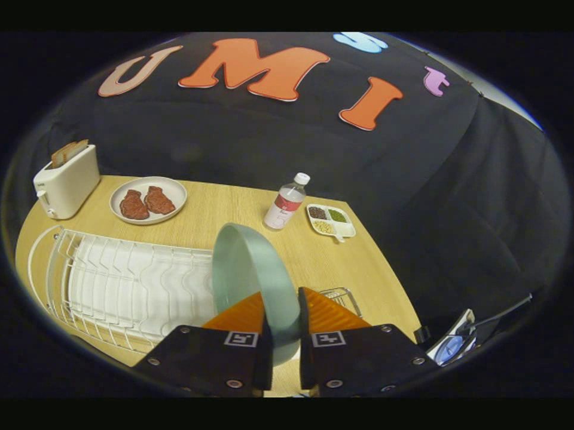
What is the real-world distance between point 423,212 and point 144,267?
3.393ft

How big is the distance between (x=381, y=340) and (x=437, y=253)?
83.6cm

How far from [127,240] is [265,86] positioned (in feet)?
1.68

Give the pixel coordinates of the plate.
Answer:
(249, 280)

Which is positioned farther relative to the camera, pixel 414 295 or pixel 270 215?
pixel 414 295

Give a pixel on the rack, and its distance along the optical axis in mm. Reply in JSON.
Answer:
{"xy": [127, 286], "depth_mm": 229}

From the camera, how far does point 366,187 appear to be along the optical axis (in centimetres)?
72.5

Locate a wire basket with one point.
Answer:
(343, 296)

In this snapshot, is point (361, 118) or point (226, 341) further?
point (361, 118)

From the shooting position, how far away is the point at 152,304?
0.754 ft

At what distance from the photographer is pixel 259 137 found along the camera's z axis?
505mm

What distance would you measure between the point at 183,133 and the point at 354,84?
502 mm

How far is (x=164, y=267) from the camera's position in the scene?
0.30 metres

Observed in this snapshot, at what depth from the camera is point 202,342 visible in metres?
0.06

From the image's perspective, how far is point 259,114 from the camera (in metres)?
0.45

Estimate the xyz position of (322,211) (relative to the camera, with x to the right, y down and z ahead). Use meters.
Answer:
(0.114, -0.013, 0.621)

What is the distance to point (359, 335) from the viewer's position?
6.5cm

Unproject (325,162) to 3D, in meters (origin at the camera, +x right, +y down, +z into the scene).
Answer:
(0.126, -0.196, 0.610)

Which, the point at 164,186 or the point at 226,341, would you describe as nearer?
the point at 226,341

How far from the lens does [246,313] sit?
0.318 feet
